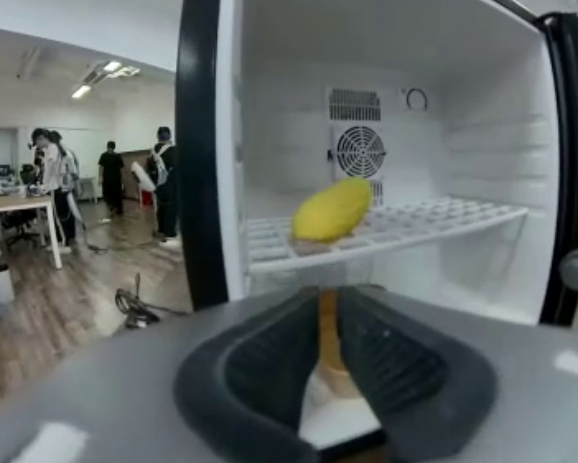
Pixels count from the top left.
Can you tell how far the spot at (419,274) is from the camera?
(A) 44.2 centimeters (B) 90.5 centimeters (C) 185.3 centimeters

(A)

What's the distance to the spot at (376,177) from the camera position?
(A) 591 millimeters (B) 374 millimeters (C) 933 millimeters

(B)

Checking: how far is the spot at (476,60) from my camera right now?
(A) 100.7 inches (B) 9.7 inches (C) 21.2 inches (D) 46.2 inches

(B)

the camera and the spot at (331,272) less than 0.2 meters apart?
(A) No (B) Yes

(A)

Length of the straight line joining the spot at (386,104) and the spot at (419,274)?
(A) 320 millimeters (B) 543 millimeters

(A)

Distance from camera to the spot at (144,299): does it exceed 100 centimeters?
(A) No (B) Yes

(A)

